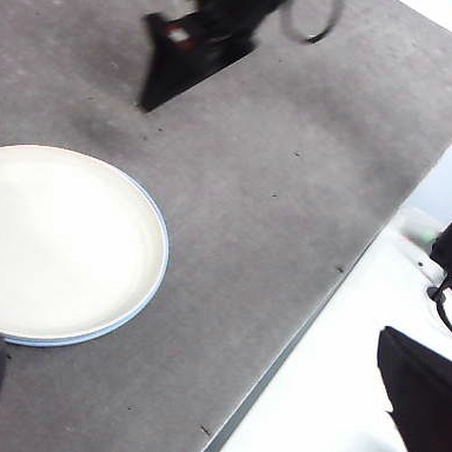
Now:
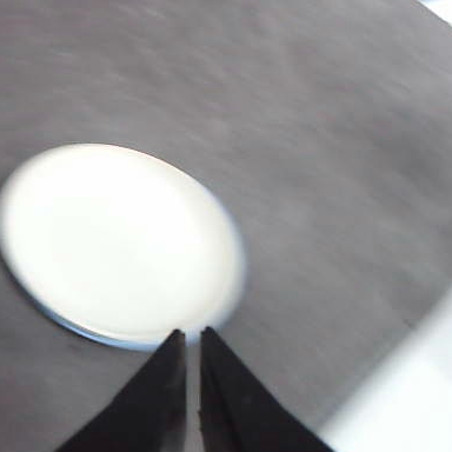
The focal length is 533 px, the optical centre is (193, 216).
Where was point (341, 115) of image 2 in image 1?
[256, 79]
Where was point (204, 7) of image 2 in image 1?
out of view
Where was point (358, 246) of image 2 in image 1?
[285, 205]
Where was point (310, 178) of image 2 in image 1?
[231, 146]
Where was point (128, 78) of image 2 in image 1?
[34, 72]
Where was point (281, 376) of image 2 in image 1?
[223, 343]
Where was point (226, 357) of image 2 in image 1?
on the gripper
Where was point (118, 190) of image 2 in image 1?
[36, 188]
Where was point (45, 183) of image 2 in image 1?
out of view
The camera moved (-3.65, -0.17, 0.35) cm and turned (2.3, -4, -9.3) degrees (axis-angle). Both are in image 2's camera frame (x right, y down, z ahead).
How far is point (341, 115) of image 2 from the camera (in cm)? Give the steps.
Same point in image 1: (256, 79)
Lens distortion: small
With the camera's turn undone = (256, 79) rotated by (-2.3, 4, 9.3) degrees = (313, 115)
Parallax in x = 313 - 341 = -28 px
Pixels from centre = 313 - 193 = 120 px
Depth = (focal length · move right - pixels from centre · move ahead) / parallax = (533 · (-3.65) - 120 · 0.35) / (-28) = (-1945.45 - 42) / (-28) = -1987.45 / (-28) = 71.0 cm
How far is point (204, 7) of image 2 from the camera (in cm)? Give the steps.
Same point in image 1: out of view, so can't triangulate
Estimated depth ≈ 77.7 cm
